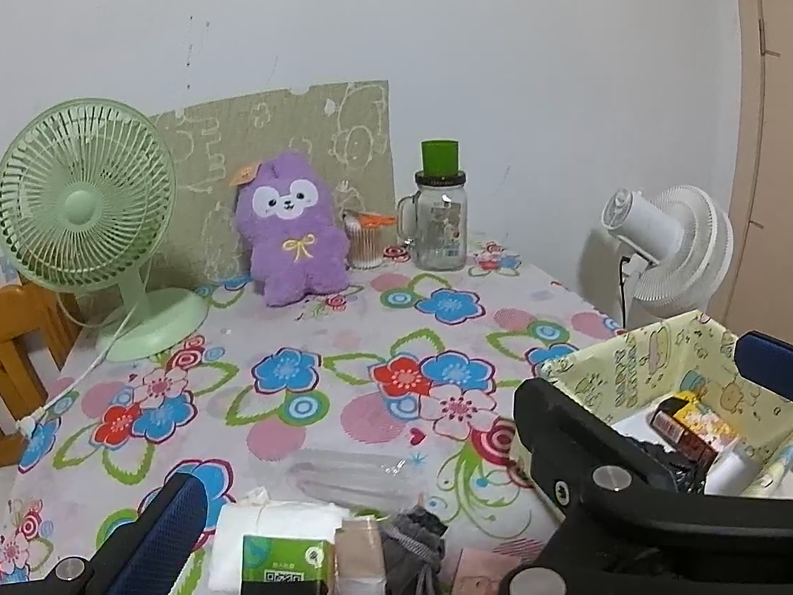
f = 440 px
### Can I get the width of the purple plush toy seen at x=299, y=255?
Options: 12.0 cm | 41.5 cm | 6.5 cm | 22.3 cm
12.0 cm

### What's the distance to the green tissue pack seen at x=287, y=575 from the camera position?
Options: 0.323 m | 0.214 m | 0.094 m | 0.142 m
0.214 m

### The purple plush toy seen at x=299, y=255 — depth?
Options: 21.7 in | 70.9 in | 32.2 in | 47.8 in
21.7 in

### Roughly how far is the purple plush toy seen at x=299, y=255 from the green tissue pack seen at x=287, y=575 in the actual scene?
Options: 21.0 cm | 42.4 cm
42.4 cm

